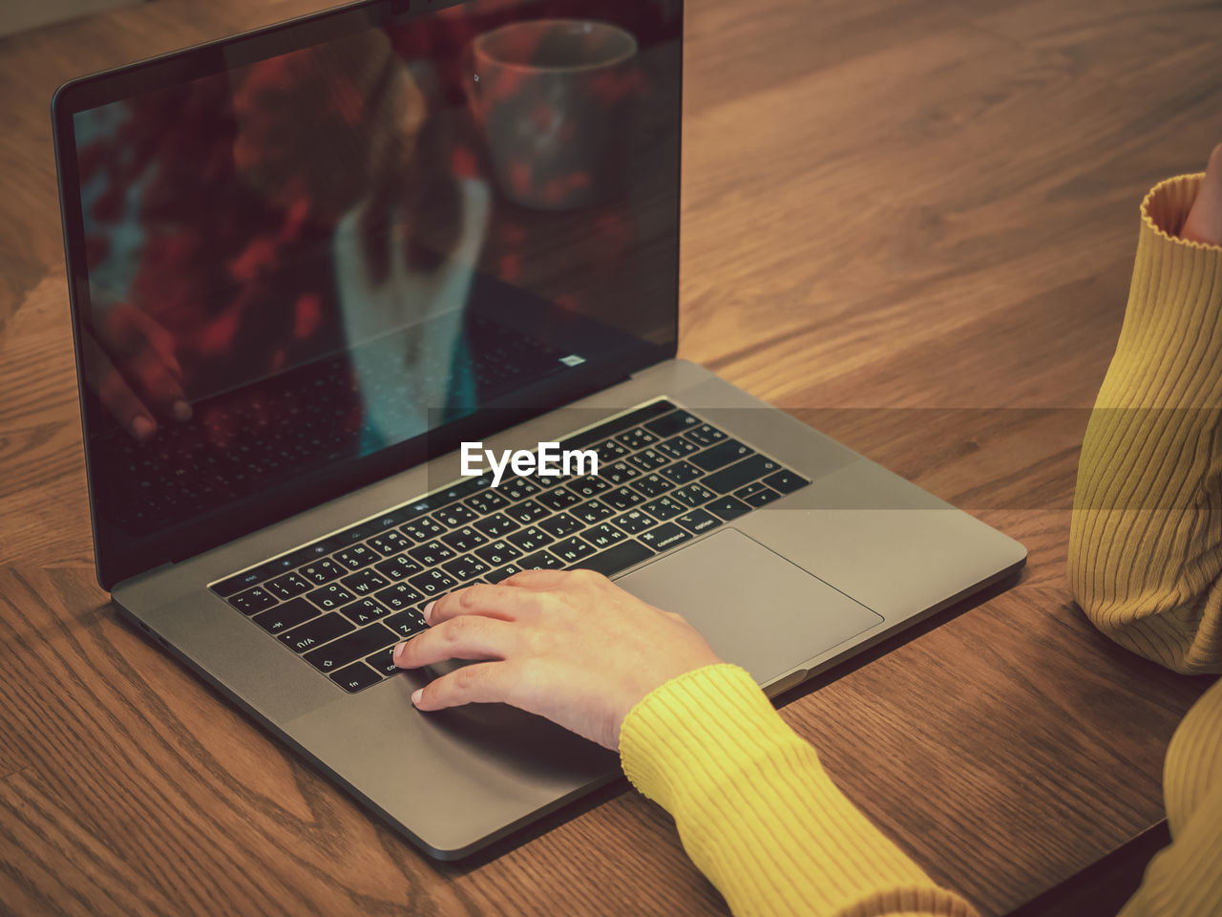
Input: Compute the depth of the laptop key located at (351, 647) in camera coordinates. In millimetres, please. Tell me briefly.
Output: The laptop key located at (351, 647) lies at roughly 937mm from the camera.
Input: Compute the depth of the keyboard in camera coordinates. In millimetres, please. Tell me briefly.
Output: The keyboard lies at roughly 1007mm from the camera.
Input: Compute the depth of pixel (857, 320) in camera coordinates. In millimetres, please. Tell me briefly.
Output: Pixel (857, 320) lies at roughly 1213mm from the camera.
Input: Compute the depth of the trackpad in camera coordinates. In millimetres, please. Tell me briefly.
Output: The trackpad lies at roughly 969mm from the camera.
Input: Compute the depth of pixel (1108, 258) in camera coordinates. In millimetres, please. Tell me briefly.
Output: Pixel (1108, 258) lies at roughly 1273mm from the camera.
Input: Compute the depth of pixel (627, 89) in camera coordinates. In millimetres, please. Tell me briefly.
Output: Pixel (627, 89) lies at roughly 1087mm from the camera.
